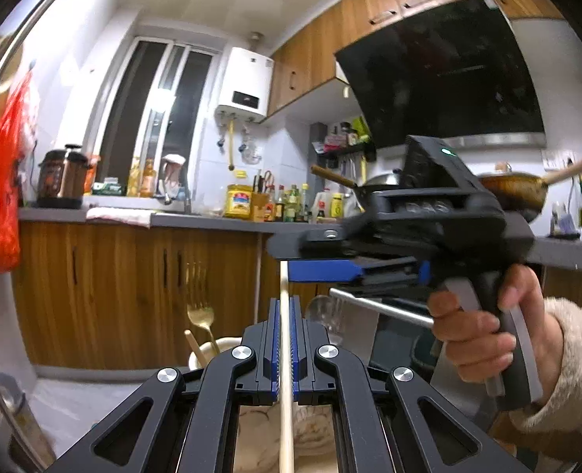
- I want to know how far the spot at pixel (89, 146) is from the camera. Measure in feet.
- Approx. 3.6 ft
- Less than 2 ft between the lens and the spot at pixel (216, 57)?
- No
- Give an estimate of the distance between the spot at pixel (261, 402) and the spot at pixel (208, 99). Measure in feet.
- Approx. 6.5 ft
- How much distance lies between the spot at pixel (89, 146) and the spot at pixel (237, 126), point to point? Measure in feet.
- Approx. 3.5 ft
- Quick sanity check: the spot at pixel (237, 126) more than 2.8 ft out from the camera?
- Yes
